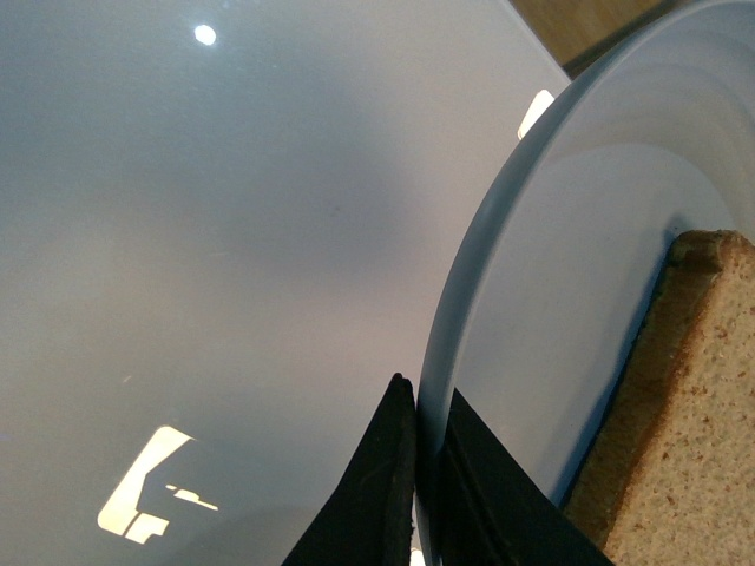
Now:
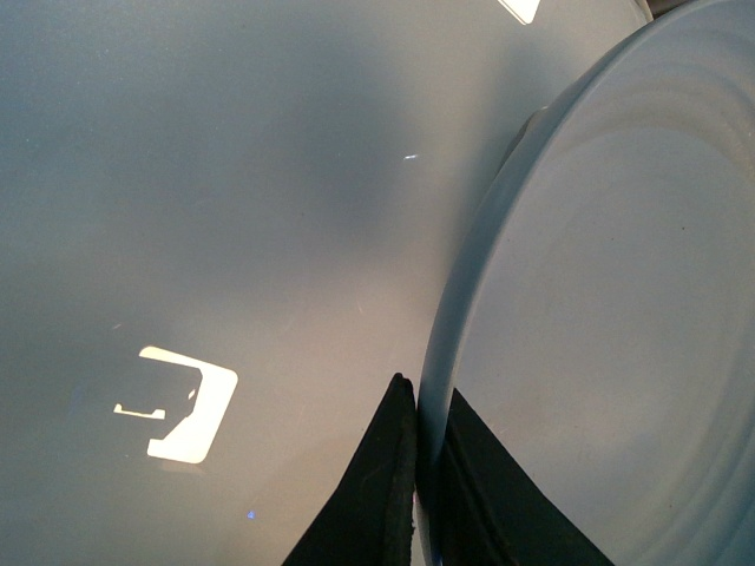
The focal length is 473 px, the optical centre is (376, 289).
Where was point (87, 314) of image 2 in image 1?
[302, 443]
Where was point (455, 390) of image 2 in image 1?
on the gripper
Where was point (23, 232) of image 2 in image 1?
[277, 378]
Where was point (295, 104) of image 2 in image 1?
hidden
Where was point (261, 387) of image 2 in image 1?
hidden
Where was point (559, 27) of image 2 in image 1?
hidden
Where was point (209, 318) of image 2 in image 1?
hidden
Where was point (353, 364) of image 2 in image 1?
hidden
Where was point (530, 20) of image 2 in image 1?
hidden
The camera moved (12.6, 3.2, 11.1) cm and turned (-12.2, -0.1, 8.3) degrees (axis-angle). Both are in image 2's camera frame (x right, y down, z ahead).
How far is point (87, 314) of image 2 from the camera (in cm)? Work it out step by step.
Same point in image 1: (302, 443)
Lens distortion: small
With the camera's turn undone = (302, 443) rotated by (12.2, 0.1, -8.3) degrees = (321, 346)
Disparity in x = 321 − 87 = 234 px
Pixels from centre = 321 − 376 = -55 px
Depth = (focal length × move right − pixels from centre × move ahead) ÷ disparity = (473 × 12.6 − (-55) × 11.1) ÷ 234 = (5959.8 − (-610.5)) ÷ 234 = 6570.3 ÷ 234 = 28.1 cm
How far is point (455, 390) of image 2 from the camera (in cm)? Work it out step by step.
Same point in image 1: it moves with the camera, so can't triangulate
Depth ≈ 8.8 cm
